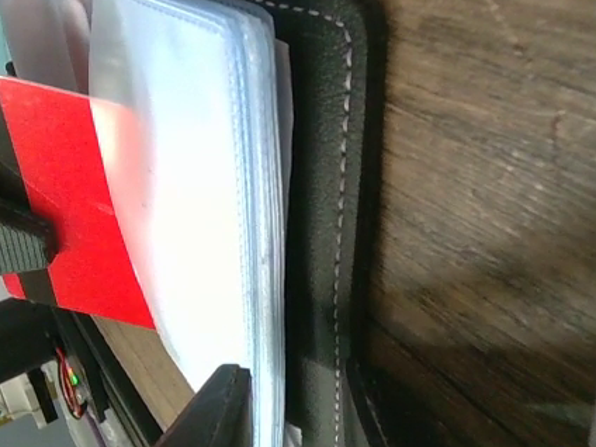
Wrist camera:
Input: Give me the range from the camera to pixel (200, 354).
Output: 12.6 centimetres, roughly.
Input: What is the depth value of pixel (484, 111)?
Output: The depth is 5.8 centimetres.
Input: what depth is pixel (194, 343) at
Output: It's about 12.6 centimetres away.
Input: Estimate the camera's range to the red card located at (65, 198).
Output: 14.2 centimetres or so.
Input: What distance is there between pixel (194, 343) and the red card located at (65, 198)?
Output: ~5.3 centimetres
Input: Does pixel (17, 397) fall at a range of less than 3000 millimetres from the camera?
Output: Yes.
